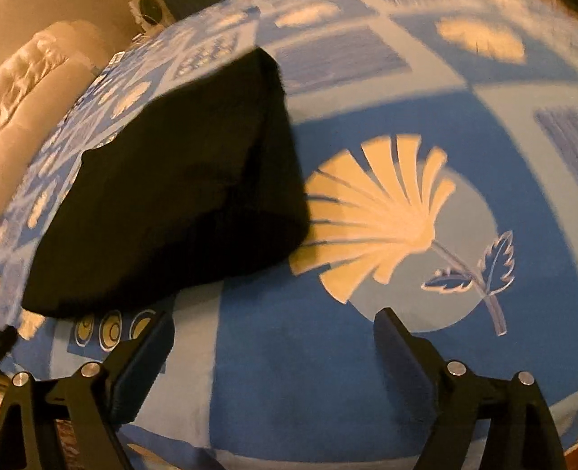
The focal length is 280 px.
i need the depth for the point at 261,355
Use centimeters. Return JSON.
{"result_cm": 14.3}
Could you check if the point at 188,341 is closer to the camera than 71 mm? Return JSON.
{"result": false}
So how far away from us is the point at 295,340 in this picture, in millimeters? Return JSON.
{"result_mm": 142}
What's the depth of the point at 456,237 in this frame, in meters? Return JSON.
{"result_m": 0.138}
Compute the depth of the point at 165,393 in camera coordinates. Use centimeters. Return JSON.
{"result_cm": 14.5}
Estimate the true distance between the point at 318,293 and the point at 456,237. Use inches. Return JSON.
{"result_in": 3.4}
